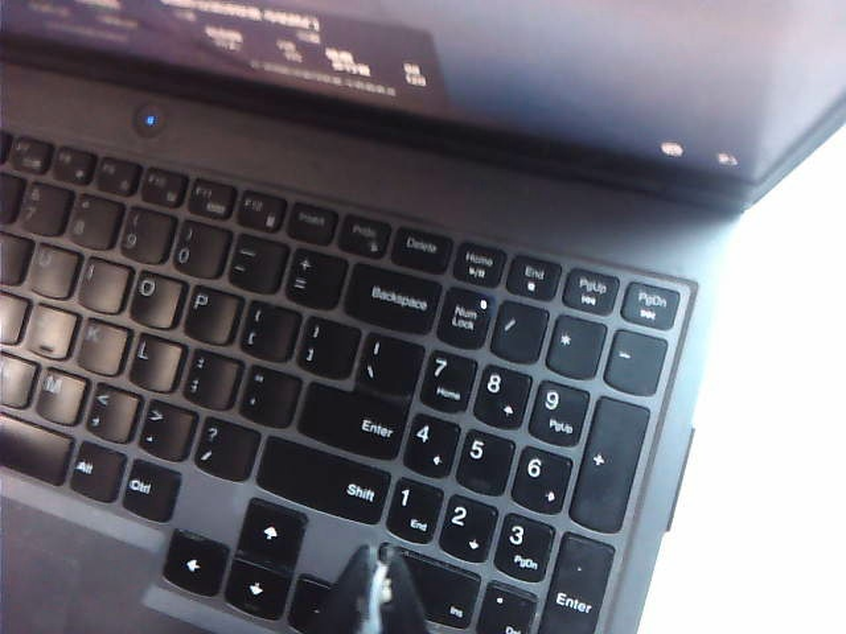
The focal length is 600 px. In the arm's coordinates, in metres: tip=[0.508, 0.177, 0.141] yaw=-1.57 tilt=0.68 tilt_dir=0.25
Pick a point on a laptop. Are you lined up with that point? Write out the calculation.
Laptop: pixel (360, 271)
Where the gripper would land if lowered straight down: (454, 477)
Gap right in the picture ≈ -0.028 m
Gap up in the picture ≈ 0.058 m
Picture right, in the arm's axes = (cos(yaw), sin(yaw)) = (cos(-1.57), sin(-1.57)) = (0.001, -1.000)
Picture up, in the arm's axes = (-sin(yaw), cos(yaw)) = (1.000, 0.001)
Move = gap right × picture right + gap up × picture up = -0.028 × (0.001, -1.000) + 0.058 × (1.000, 0.001) = (0.058, 0.028) m
New position = tip + move = (0.508, 0.177) + (0.058, 0.028) = (0.566, 0.205) m
Length of the move = √(0.058² + 0.028²) = 0.064 m
Lined up (within 0.02 m)? 0.064 ≥ 0.02, so no
